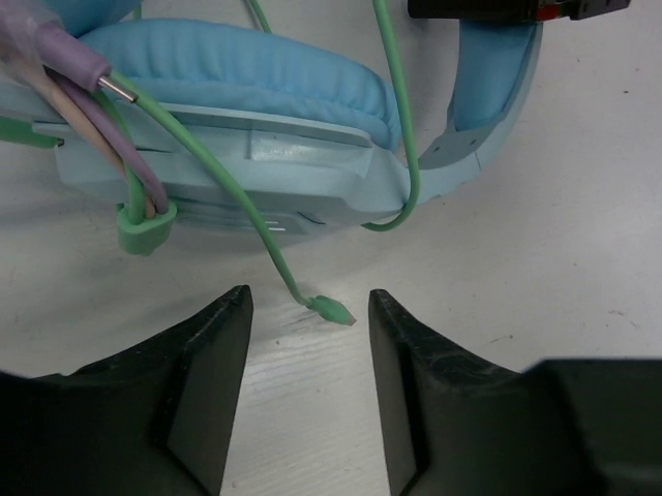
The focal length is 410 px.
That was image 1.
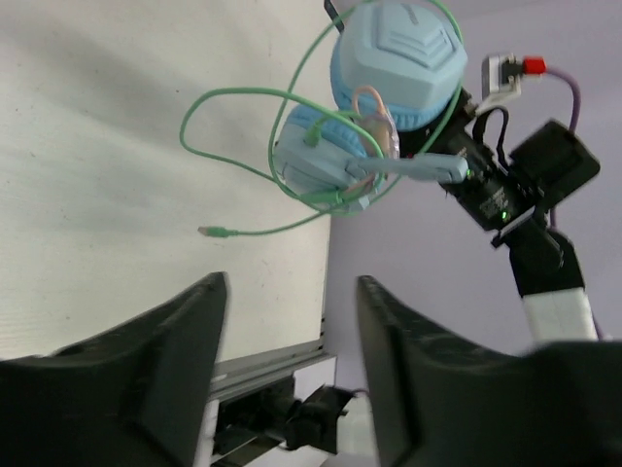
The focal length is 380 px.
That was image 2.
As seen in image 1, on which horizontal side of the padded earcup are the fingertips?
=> right
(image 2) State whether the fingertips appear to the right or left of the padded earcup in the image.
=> left
